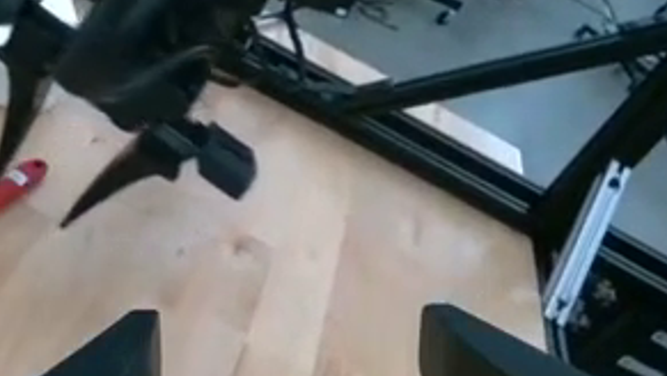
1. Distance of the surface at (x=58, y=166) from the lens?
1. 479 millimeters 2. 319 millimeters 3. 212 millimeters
1
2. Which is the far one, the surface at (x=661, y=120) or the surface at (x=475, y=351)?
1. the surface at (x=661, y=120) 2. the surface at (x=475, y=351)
1
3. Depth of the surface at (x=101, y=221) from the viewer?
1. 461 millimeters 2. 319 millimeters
1
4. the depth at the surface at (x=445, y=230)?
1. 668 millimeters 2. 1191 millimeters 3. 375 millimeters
1
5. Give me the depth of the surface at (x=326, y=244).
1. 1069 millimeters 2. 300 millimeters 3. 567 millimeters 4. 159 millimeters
3
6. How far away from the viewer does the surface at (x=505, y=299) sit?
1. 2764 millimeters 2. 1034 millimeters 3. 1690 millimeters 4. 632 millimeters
4
